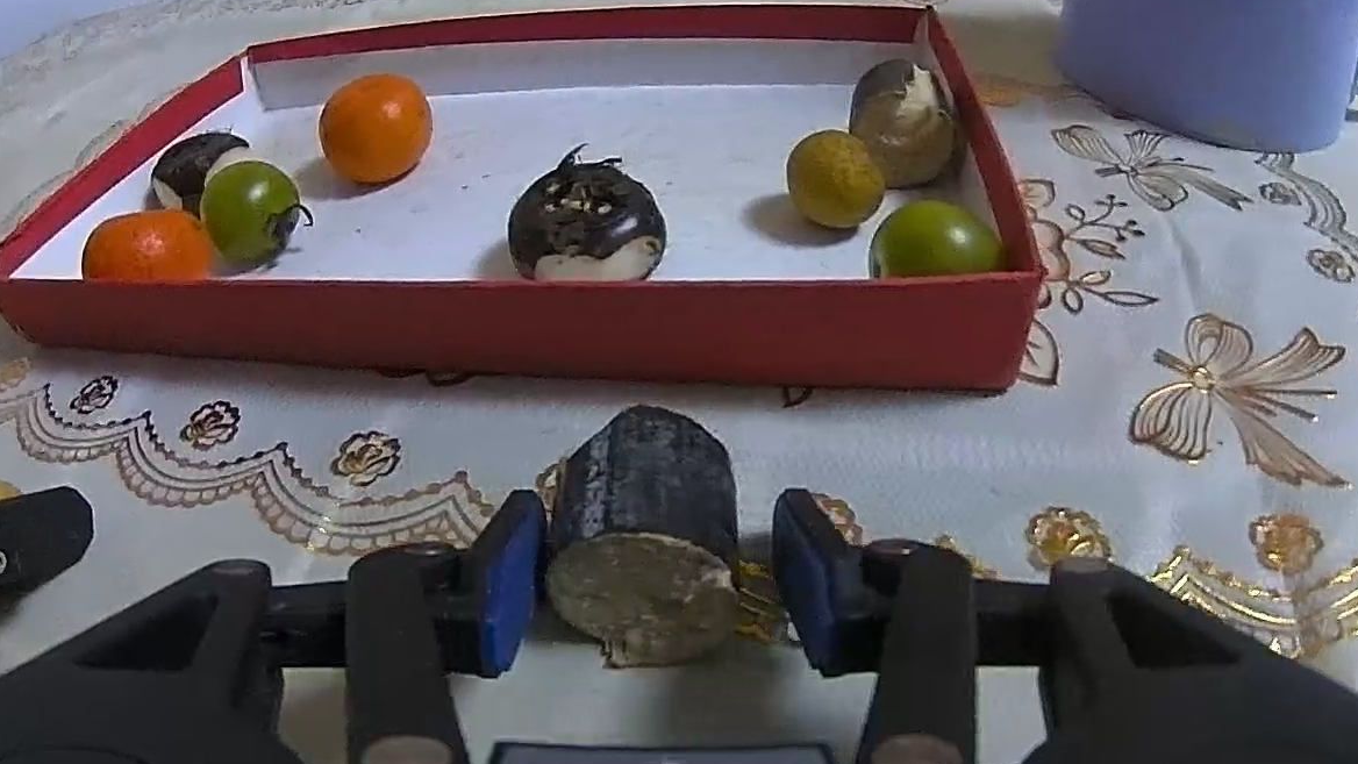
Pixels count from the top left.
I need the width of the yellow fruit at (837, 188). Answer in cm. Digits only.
2.6
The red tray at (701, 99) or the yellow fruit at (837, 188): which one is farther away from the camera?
red tray
